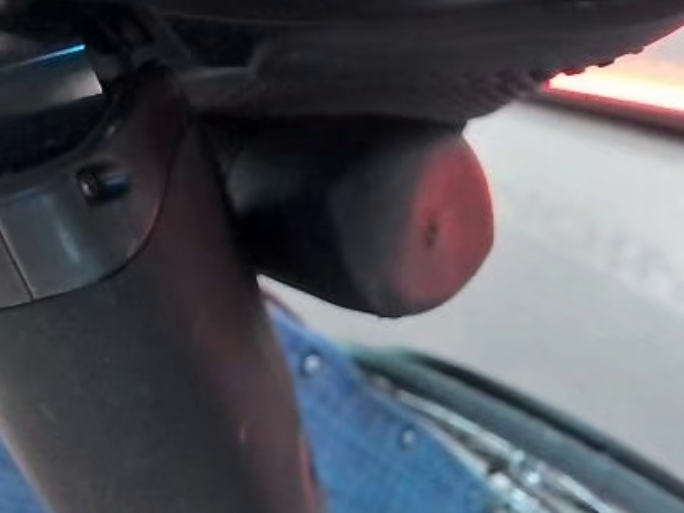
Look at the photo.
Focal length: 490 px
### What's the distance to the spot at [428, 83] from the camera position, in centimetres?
Somewhere near 6.3 centimetres.

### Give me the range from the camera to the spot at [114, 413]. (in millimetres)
It's 60 millimetres away.

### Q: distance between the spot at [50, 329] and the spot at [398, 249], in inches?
~1.9 inches

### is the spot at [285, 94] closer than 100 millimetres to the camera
yes

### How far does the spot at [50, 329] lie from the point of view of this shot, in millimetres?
Roughly 55 millimetres.

